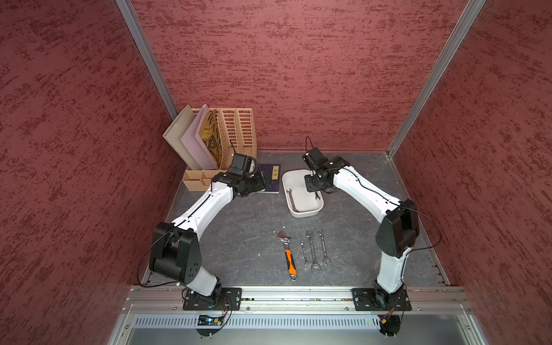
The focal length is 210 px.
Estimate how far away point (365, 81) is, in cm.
93.4
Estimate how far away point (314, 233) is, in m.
0.918
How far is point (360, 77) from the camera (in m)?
0.918
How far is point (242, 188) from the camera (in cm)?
66.7
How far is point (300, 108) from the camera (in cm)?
104.3
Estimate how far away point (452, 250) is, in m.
0.827
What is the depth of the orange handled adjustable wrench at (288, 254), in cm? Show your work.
Edge pixels: (281, 230), (296, 278)
True size ≈ 20.1 cm
Size in pixels = √((296 − 281)² + (278 − 230)²) = 50 px
Depth = focal length × true size / size in pixels = 210 × 20.1 / 50 = 84.4 cm
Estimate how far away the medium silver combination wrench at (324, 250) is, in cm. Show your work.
Edge pixels: (322, 233), (327, 266)
True size ≈ 13.5 cm
Size in pixels = √((327 − 322)² + (266 − 233)²) = 33 px
Depth = focal length × true size / size in pixels = 210 × 13.5 / 33 = 85.9 cm
